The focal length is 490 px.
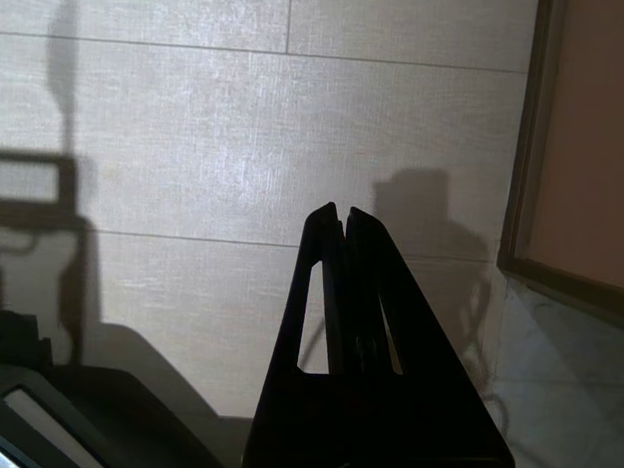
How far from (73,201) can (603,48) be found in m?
0.508

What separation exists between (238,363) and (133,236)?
0.176 meters

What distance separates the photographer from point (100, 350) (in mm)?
537

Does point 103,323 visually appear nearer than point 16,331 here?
No

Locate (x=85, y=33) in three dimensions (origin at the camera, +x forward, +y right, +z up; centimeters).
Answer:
(49.8, -22.8, 20.1)

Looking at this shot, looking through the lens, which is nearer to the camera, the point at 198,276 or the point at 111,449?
the point at 111,449

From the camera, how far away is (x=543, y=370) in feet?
1.775

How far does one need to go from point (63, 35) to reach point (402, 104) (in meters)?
0.348

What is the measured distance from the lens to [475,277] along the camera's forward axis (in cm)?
52.7

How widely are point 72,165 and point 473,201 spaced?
1.370 feet

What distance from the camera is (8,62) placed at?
1.644ft

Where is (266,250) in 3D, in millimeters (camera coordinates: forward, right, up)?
(525, -47, -16)

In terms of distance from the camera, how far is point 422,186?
51.7cm

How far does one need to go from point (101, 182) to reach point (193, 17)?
0.192 meters

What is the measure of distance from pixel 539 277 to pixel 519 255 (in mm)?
47

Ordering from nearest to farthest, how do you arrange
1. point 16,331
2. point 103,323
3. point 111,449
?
1. point 111,449
2. point 16,331
3. point 103,323

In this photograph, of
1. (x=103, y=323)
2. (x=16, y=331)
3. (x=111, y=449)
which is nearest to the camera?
(x=111, y=449)

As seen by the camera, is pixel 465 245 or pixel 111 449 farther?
pixel 465 245

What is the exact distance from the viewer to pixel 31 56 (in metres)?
0.500

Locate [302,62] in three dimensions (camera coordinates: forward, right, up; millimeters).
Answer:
(503, -9, 173)

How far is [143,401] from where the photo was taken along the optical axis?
0.543 m

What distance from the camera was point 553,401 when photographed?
1.791 ft

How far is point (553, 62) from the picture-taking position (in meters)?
0.465
